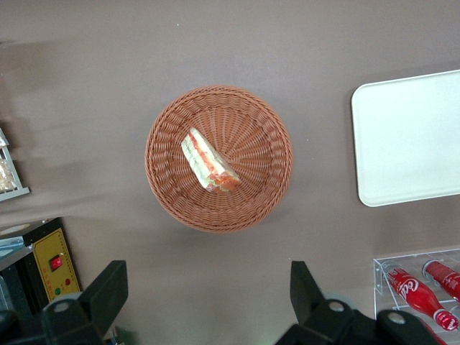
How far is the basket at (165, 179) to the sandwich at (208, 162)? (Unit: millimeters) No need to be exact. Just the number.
132
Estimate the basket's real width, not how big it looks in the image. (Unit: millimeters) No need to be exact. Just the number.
289
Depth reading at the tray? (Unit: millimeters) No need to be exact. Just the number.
595
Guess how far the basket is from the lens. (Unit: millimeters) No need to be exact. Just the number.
580
